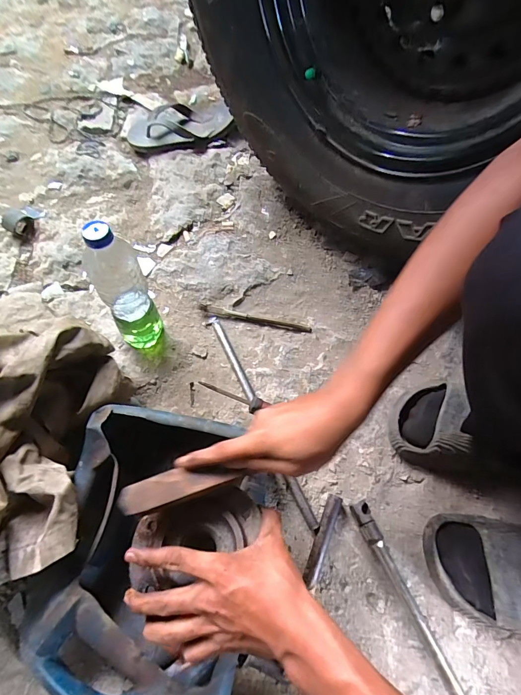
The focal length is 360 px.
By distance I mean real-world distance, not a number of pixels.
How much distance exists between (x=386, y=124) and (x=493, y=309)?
16.05 inches

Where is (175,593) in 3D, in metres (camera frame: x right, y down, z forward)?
(-0.076, 0.221, 0.328)

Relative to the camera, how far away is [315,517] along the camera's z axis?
48.6 cm

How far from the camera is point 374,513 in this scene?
489 mm

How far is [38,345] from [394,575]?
506 millimetres

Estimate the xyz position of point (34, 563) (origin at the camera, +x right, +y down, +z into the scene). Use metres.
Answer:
(-0.227, 0.217, 0.367)

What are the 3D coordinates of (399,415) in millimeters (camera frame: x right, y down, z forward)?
(193, 94, 506)

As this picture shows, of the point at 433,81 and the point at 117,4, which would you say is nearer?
the point at 433,81

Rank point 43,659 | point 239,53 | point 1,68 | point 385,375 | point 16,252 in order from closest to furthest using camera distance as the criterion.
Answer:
point 385,375, point 43,659, point 239,53, point 16,252, point 1,68

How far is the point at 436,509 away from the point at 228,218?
0.60 m

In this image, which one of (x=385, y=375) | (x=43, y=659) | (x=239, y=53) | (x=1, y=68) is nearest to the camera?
(x=385, y=375)

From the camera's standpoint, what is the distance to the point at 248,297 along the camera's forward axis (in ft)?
2.07

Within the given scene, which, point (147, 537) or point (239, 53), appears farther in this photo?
point (239, 53)

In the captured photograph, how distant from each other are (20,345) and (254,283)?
1.176 ft

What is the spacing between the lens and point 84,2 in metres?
1.00

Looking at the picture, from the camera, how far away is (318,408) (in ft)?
1.14

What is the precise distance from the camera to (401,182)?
1.602ft

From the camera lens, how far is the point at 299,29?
19.49 inches

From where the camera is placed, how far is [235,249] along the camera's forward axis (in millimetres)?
675

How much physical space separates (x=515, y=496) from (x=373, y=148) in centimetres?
50.8

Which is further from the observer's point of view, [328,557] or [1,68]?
[1,68]

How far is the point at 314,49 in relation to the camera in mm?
507

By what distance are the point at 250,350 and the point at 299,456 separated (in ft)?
0.91
